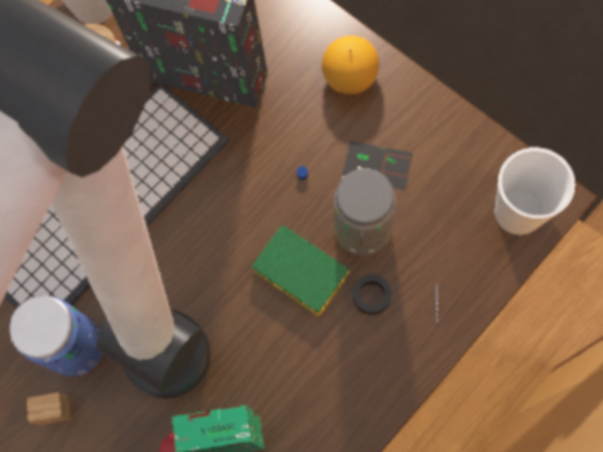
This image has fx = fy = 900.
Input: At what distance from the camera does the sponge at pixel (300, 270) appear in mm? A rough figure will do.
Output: 1153 millimetres.
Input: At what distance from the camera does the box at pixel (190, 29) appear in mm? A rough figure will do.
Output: 1077 millimetres.
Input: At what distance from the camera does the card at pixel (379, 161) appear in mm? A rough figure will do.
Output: 1218 millimetres.
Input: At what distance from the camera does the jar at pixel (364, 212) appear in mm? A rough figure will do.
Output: 1050 millimetres.
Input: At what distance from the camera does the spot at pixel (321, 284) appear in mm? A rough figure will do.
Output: 1147 millimetres.
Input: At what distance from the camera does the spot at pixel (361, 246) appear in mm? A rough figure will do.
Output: 1132 millimetres.
